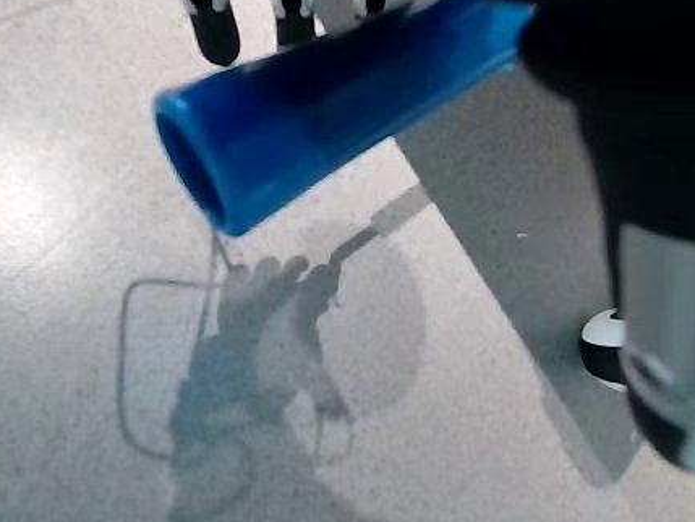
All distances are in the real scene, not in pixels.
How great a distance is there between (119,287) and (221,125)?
27.2 centimetres

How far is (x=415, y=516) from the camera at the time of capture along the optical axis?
1.366 feet

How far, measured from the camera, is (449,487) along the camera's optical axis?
430mm

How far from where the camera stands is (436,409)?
17.23 inches

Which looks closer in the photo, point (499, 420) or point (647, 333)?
point (647, 333)

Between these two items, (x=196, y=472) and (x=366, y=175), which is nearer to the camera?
(x=196, y=472)

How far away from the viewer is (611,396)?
503 millimetres

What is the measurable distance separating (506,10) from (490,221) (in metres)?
0.328

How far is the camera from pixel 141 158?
1.276 ft

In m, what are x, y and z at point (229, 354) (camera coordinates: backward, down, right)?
(-0.387, 0.069, -0.089)

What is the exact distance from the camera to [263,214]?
15.0cm

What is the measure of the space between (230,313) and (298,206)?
0.341 feet

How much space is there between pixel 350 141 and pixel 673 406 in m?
0.109

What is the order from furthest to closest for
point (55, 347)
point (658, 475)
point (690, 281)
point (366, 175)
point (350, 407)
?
point (658, 475) → point (366, 175) → point (350, 407) → point (55, 347) → point (690, 281)

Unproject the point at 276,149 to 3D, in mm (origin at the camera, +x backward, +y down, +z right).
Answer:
(-142, -32, -20)

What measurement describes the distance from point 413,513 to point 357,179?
280mm

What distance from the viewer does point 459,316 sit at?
1.508ft

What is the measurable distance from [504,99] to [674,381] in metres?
0.465

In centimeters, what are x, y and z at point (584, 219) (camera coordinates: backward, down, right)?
(-53.2, -4.4, 25.0)

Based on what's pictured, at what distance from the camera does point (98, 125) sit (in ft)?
1.254

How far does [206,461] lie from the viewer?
37.1 cm

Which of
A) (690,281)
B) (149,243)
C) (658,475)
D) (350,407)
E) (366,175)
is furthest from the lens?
(658,475)
